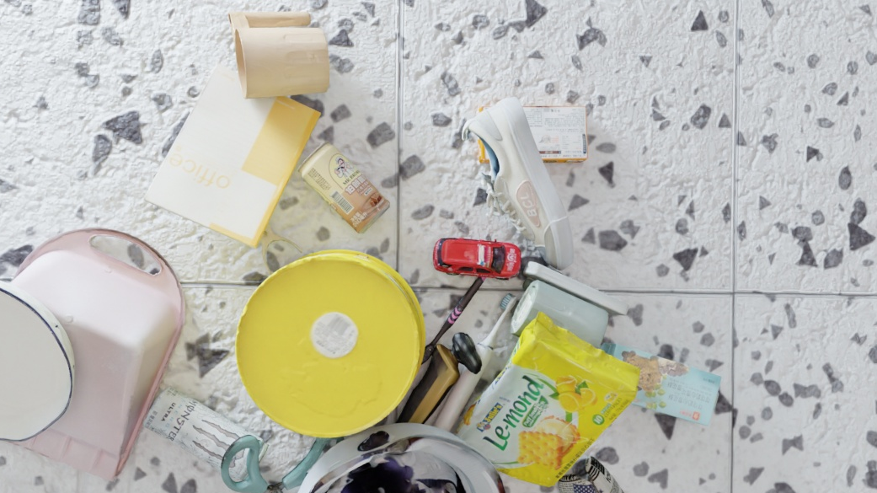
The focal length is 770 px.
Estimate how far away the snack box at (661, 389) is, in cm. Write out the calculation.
Opposite edges: (602, 349), (720, 383)
Physical size: about 17.5 cm
Size in pixels = sqrt((720 - 602)^2 + (383 - 349)^2) = 123 px
Depth = focal length * physical size / size in pixels = 770 * 17.5 / 123 = 109.6 cm
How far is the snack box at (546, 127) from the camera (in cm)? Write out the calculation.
Opposite edges: (477, 141), (587, 139)
Physical size: about 15.1 cm
Size in pixels = sqrt((587 - 477)^2 + (141 - 139)^2) = 110 px
Depth = focal length * physical size / size in pixels = 770 * 15.1 / 110 = 105.7 cm
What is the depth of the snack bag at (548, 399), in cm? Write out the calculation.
Opposite edges: (590, 344), (501, 472)
Physical size: about 20.1 cm
Size in pixels = sqrt((590 - 501)^2 + (472 - 344)^2) = 156 px
Depth = focal length * physical size / size in pixels = 770 * 20.1 / 156 = 99.2 cm
